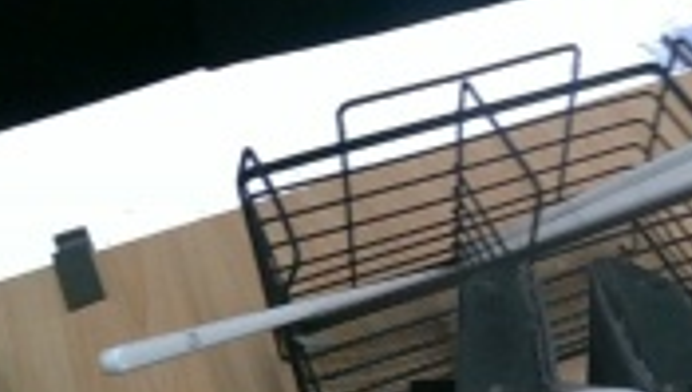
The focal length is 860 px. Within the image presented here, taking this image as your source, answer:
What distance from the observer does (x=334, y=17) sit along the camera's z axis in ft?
4.524

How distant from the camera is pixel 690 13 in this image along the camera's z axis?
67.14 inches

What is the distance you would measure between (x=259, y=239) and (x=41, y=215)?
1193 millimetres

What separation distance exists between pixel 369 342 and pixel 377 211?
96 mm

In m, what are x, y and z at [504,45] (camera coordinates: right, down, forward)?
(0.299, -0.279, 1.614)

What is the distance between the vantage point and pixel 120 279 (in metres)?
0.503

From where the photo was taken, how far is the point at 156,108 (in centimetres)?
157.9

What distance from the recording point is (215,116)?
156.8cm

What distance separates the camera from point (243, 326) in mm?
274

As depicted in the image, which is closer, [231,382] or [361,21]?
[231,382]

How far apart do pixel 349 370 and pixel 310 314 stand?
0.453 feet

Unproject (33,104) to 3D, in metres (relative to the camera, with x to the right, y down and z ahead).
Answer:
(-0.429, -0.123, 1.311)

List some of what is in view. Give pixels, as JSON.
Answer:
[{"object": "basket", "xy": [440, 251]}]

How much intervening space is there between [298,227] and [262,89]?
1.088 metres

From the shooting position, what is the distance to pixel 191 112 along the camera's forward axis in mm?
1572

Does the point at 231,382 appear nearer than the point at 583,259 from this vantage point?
Yes

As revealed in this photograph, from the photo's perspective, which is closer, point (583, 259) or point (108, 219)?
point (583, 259)

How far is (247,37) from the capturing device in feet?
4.443
